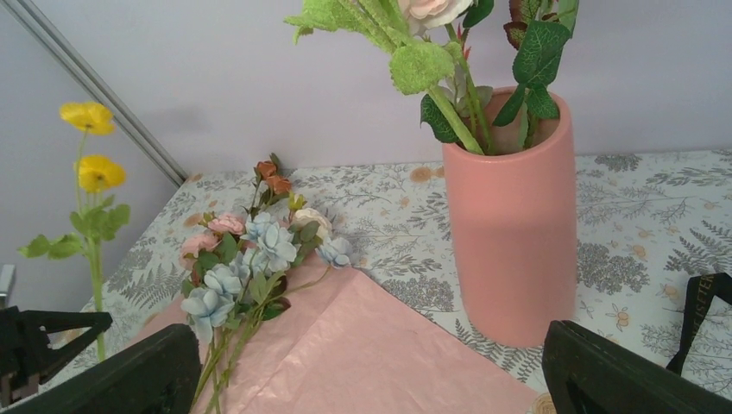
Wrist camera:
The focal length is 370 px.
Is a leftward sweep from the image centre the one that risks meeting the fuzzy green leaf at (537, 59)?
no

If this picture were rotated 90 degrees counterclockwise, which of the fuzzy green leaf or the salmon-pink vase would be further left?
the fuzzy green leaf

Sweeping a ruler's edge bottom-to-top across the picture, which object does it meet first, the fuzzy green leaf or the salmon-pink vase?
the salmon-pink vase

